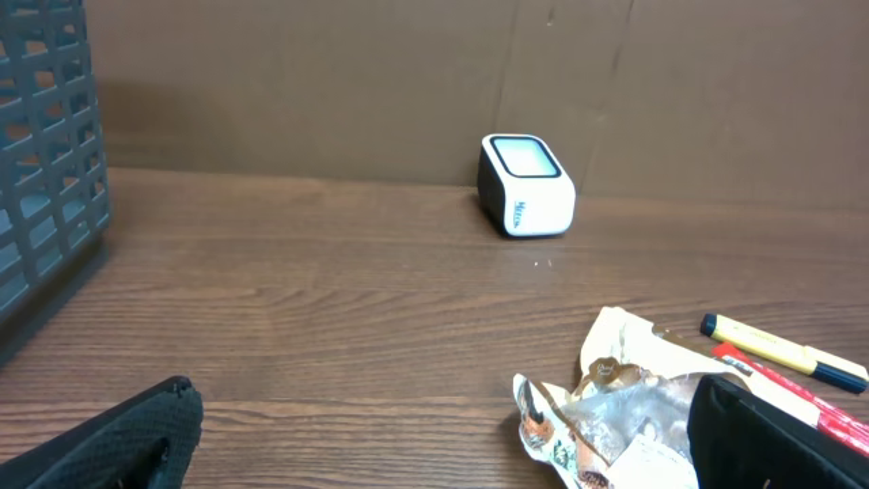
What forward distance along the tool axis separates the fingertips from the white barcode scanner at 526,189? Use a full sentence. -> In the pointing direction, the distance still to close between the jaws and the white barcode scanner at 526,189 is 15.5in.
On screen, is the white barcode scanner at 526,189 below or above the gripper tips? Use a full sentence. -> The white barcode scanner at 526,189 appears above the gripper tips in the picture.
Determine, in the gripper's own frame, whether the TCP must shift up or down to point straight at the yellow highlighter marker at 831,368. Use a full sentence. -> In the tool frame, the vertical direction toward the yellow highlighter marker at 831,368 is down.
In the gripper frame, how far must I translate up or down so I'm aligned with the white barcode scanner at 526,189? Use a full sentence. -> The gripper's vertical error to the white barcode scanner at 526,189, expressed in its own frame, is 3.4in down.
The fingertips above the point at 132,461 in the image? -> Yes.
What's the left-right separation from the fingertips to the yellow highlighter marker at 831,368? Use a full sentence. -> The horizontal offset in the image from the tool tip to the yellow highlighter marker at 831,368 is 12.5in to the right.
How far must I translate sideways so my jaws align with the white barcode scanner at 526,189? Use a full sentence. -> The lateral offset of the white barcode scanner at 526,189 from the gripper fingertips is 3.8in to the right.
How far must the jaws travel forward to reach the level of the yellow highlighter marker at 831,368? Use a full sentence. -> For the fingertips to be even with the yellow highlighter marker at 831,368, the arm must advance 7.9in.
